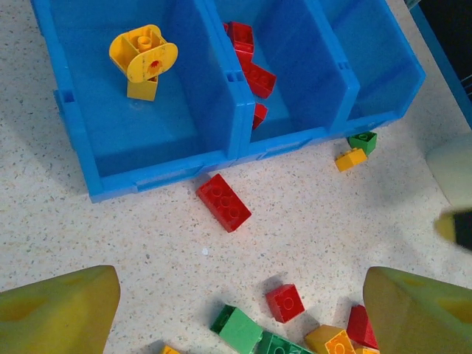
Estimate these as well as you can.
1. If one person said the red lego at (x=215, y=193) is left of the yellow-orange lego at (x=328, y=339) and another said the yellow-orange lego at (x=328, y=339) is left of the red lego at (x=215, y=193), which claim would be right, the first claim or the second claim? Return JSON.
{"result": "the first claim"}
2. Dragging a cursor across the photo from the left edge to the right edge, which would it pass first, the yellow-orange lego at (x=328, y=339) or the red lego at (x=215, y=193)? Return JSON.
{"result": "the red lego"}
